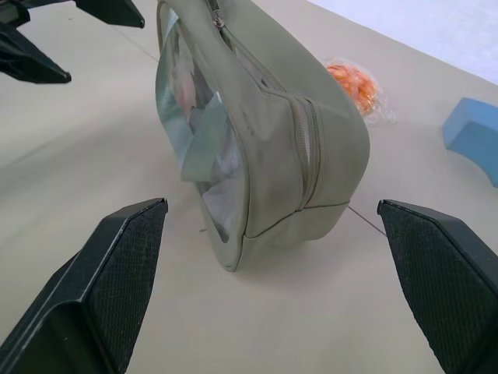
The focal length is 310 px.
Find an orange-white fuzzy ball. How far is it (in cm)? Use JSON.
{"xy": [354, 82], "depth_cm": 41.2}
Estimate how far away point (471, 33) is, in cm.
63.8
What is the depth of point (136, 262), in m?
0.08
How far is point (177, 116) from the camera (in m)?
0.27
